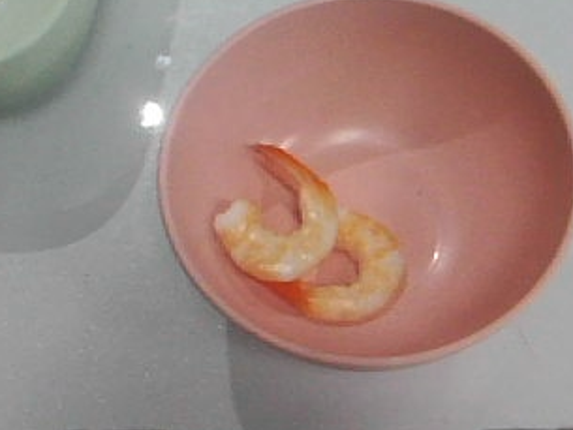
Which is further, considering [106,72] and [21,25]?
[106,72]

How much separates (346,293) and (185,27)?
5.65 inches

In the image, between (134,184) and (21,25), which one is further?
(134,184)

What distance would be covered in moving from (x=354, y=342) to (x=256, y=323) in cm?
4.7

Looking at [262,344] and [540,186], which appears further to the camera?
[262,344]

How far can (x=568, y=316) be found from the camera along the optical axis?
0.334 metres

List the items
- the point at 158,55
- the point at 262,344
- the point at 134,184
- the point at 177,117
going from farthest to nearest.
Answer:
1. the point at 158,55
2. the point at 134,184
3. the point at 262,344
4. the point at 177,117

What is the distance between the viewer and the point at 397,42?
1.092 feet

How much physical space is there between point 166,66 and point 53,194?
2.81 inches

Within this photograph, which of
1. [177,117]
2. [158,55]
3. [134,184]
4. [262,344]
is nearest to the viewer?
[177,117]

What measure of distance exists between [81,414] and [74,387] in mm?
10

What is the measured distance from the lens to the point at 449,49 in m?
0.329

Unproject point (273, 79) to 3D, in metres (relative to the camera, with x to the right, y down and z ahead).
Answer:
(-0.005, -0.048, 0.334)

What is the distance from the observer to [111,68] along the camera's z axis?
0.389 m

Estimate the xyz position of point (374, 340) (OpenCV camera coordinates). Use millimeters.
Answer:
(30, 43, 316)

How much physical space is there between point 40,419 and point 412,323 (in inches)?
5.37

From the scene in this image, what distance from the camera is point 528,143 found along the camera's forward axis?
0.318 metres

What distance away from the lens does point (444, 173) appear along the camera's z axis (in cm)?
34.2

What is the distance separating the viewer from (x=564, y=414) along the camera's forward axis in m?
0.319

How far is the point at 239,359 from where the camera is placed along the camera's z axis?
1.098 feet

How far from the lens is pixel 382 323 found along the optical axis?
324mm

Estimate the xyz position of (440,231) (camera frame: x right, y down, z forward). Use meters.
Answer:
(0.056, 0.006, 0.336)

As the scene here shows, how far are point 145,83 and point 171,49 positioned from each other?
1.9 centimetres
